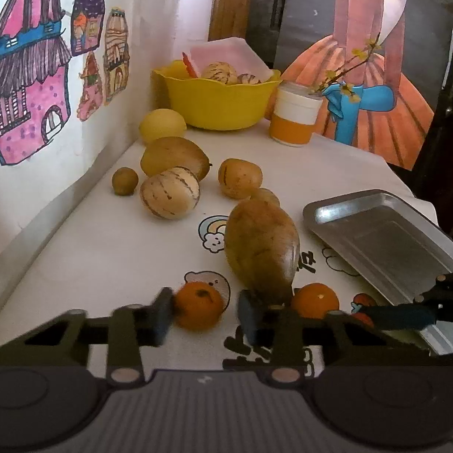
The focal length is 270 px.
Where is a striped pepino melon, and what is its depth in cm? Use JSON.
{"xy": [171, 198], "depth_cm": 21.3}
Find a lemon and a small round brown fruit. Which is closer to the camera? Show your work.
Lemon: pixel (163, 125), depth ≈ 33.2 cm
Small round brown fruit: pixel (125, 181), depth ≈ 25.2 cm
Comparison: 25.2 < 33.2
Closer: small round brown fruit
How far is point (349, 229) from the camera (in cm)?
26.4
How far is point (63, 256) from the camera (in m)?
0.186
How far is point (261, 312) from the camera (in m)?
0.106
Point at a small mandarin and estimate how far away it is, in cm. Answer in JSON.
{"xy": [199, 306], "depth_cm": 14.1}
